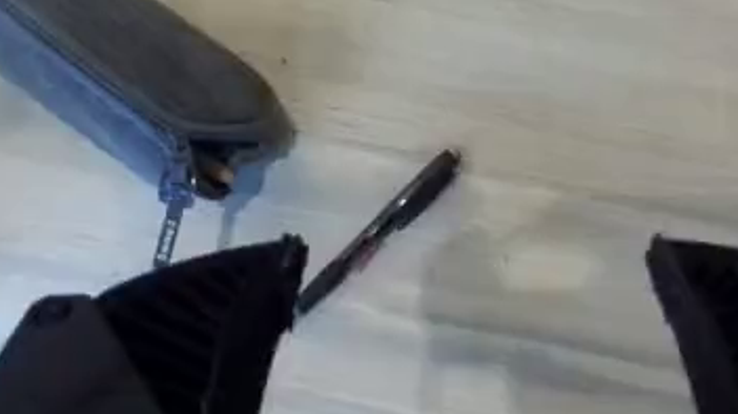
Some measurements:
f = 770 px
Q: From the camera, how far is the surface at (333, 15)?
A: About 467 mm.
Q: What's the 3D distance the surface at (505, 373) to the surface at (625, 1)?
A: About 231 mm.
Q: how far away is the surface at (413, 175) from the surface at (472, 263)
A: About 63 mm.
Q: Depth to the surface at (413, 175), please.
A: About 457 mm.
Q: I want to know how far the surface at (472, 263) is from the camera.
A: About 451 mm.
